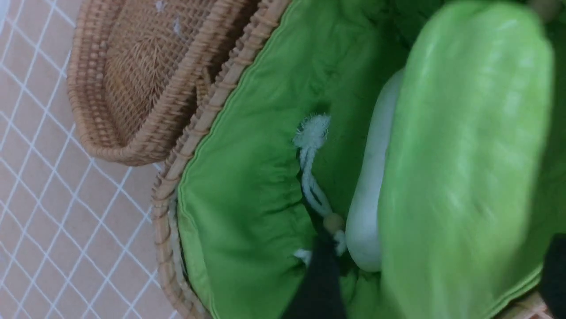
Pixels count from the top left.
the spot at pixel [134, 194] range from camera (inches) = 14.7
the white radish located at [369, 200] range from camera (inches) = 8.0
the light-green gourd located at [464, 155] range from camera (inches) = 4.7
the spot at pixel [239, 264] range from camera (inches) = 8.9
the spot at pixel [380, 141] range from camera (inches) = 7.8
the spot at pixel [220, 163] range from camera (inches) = 8.3
